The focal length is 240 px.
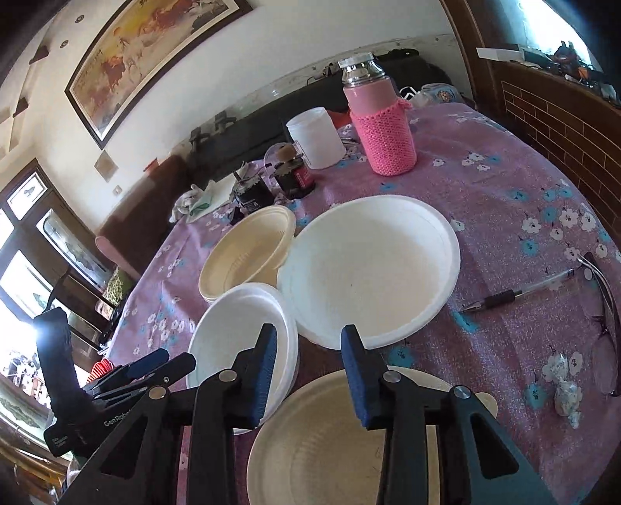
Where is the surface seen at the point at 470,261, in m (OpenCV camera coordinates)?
(0.155, -0.006, 0.186)

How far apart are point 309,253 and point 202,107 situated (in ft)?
5.979

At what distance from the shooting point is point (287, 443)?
0.431 ft

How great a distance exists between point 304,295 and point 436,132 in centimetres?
39.2

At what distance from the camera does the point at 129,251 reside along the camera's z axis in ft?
3.894

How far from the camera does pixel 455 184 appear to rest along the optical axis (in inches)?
9.90

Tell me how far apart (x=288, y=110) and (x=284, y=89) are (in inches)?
10.38

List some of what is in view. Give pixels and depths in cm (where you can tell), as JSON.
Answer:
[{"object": "pink knit-covered bottle", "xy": [384, 128], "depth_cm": 26.6}, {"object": "pen", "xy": [519, 292]}, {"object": "white tub", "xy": [314, 136], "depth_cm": 38.7}, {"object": "cream bowl", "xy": [248, 249], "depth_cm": 33.6}, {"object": "large white bowl", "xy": [369, 272], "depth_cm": 23.0}]

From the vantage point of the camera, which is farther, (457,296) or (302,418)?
(457,296)

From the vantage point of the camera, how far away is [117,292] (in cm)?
150.3

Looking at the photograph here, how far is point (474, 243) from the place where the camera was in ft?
0.639

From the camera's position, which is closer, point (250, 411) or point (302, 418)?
point (250, 411)

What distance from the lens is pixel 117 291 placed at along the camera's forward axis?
1514 mm

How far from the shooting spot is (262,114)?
4.166 feet

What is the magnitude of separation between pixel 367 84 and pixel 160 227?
1.623m

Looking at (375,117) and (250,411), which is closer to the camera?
(250,411)

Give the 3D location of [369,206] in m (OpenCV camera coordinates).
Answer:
(0.060, -0.059, 0.220)

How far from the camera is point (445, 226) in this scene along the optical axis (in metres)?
0.159
